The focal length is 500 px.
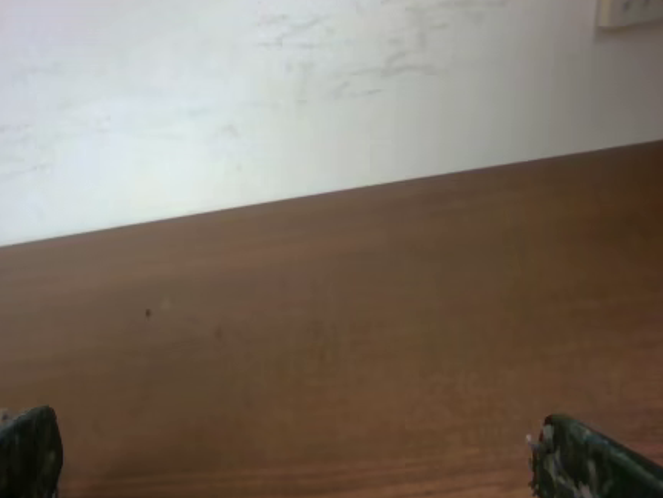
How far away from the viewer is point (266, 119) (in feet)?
1.90

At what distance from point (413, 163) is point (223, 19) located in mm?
274

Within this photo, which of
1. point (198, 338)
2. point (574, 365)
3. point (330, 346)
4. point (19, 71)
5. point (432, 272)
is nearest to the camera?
point (574, 365)

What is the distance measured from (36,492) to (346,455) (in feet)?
0.76

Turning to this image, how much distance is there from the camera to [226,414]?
0.33m

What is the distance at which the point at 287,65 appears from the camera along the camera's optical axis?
1.818ft

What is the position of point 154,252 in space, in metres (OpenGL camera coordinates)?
(-0.202, -0.004, -0.554)

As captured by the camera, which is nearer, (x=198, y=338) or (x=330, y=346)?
(x=330, y=346)

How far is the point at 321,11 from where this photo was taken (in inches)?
20.90

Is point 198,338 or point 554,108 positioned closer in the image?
point 198,338

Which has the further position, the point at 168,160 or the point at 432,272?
the point at 168,160

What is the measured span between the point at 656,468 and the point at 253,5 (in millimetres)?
551

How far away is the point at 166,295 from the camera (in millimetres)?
472

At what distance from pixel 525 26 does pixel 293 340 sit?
42.7 cm

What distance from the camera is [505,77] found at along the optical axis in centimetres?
57.7

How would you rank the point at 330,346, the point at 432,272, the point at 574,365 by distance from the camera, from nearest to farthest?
the point at 574,365
the point at 330,346
the point at 432,272

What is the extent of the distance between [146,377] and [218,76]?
0.34 m

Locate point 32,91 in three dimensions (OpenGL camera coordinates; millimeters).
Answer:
(-340, 179, -545)

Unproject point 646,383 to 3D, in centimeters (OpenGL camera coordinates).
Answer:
(19.0, -8.2, -31.1)

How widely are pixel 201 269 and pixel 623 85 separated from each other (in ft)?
1.71

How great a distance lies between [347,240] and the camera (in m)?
0.52

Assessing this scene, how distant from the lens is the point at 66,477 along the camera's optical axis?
11.85 inches

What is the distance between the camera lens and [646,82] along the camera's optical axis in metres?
0.59
